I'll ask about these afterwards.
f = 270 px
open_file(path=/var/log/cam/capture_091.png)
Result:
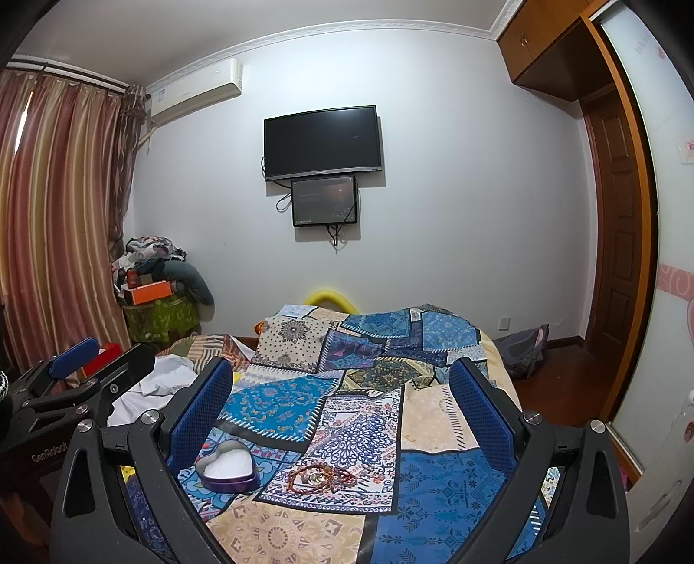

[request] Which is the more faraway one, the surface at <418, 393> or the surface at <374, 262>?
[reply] The surface at <374, 262>
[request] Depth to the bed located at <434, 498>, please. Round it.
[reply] 22 cm
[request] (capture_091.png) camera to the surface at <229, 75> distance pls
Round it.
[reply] 133 cm
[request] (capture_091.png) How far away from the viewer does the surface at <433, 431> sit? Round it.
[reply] 39 cm
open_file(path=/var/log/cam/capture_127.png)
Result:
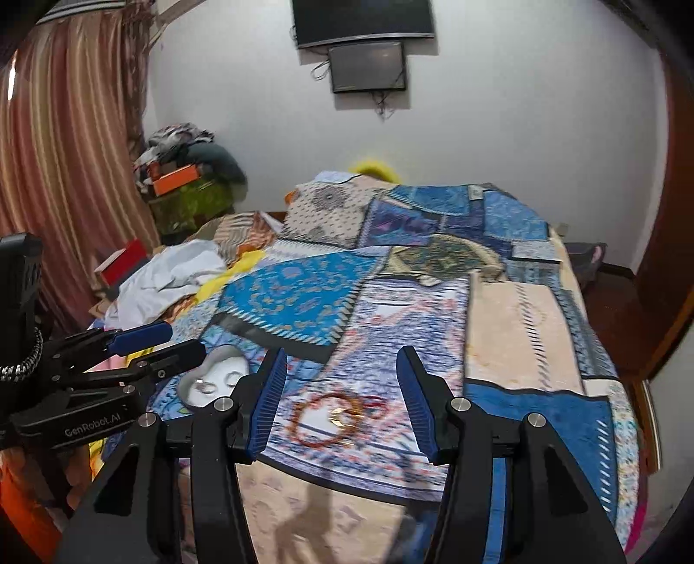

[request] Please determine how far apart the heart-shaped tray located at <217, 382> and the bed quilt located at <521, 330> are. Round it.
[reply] 38 cm
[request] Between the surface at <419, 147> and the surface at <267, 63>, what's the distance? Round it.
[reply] 104 cm
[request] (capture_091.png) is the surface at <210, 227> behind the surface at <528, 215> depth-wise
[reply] Yes
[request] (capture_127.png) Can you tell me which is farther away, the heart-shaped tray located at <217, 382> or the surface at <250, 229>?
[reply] The surface at <250, 229>
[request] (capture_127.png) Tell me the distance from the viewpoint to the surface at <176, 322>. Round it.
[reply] 41 cm
